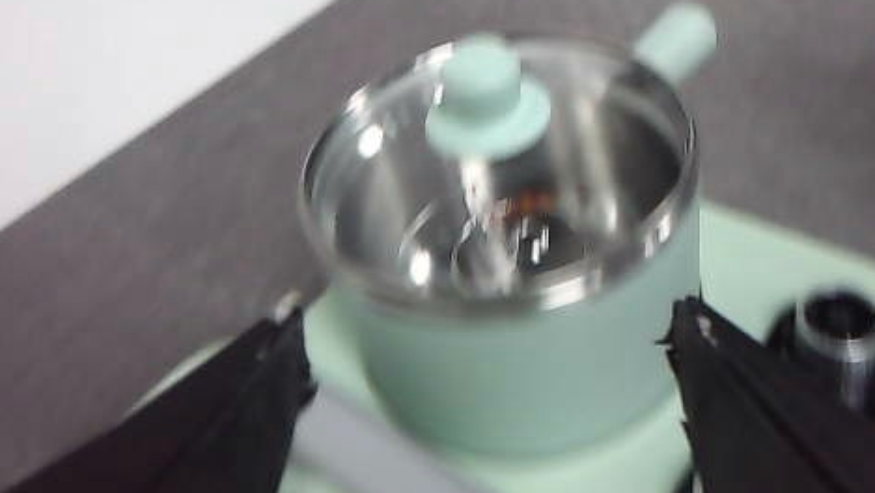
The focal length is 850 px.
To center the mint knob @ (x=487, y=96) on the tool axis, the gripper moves 0.2 centimeters left and 2.8 centimeters down.
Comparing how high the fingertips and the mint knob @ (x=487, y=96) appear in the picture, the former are lower.
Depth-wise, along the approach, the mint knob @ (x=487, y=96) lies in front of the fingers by 18.8 centimeters.
